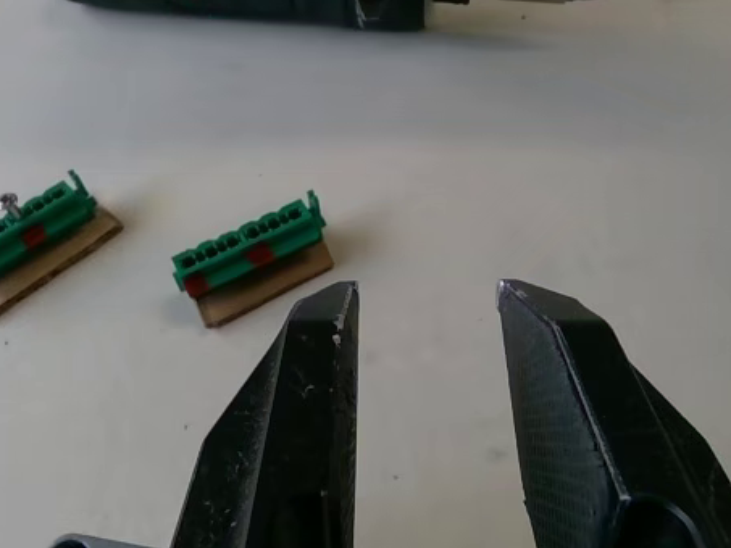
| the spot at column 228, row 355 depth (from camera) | 19.6 centimeters |
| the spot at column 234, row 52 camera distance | 27.5 centimeters |
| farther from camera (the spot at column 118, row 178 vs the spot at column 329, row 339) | The spot at column 118, row 178 |
